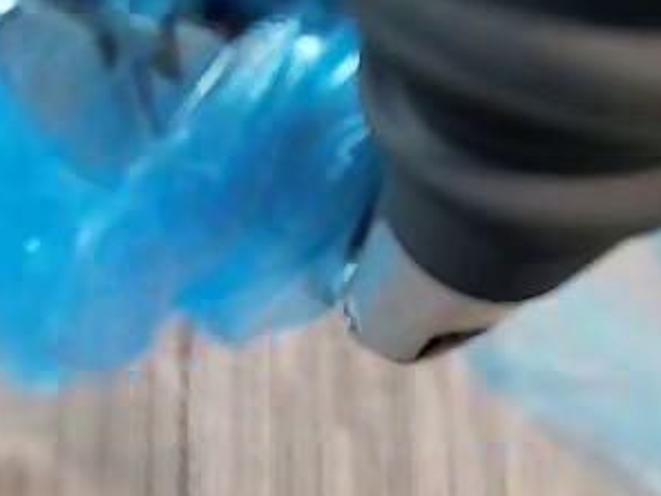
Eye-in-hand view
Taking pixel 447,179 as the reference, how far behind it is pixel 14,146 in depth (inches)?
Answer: 0.8 inches
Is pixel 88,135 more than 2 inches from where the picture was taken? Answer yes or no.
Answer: Yes
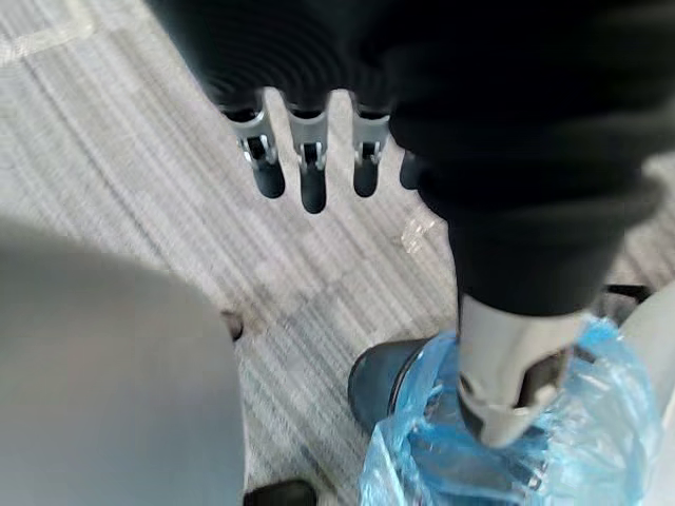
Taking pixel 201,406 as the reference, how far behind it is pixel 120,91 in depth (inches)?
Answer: 16.7 inches
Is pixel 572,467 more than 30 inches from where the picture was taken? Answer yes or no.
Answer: No
